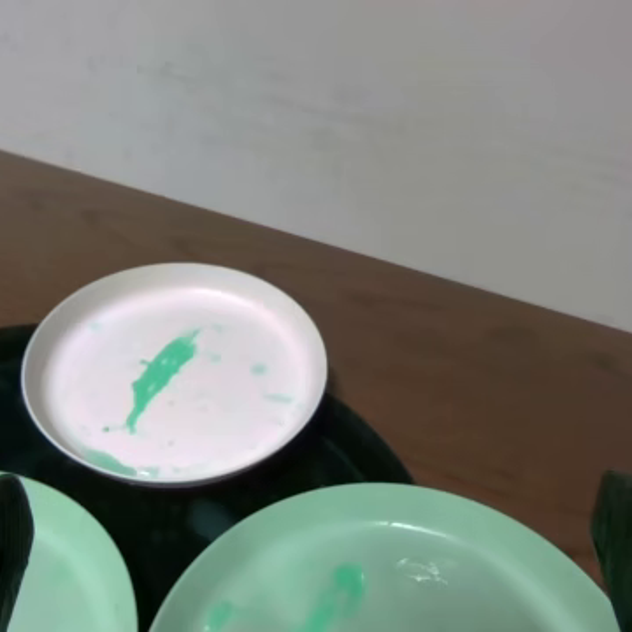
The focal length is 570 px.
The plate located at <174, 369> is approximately 180 millimeters in width.
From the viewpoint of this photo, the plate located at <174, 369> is 364 millimeters away.
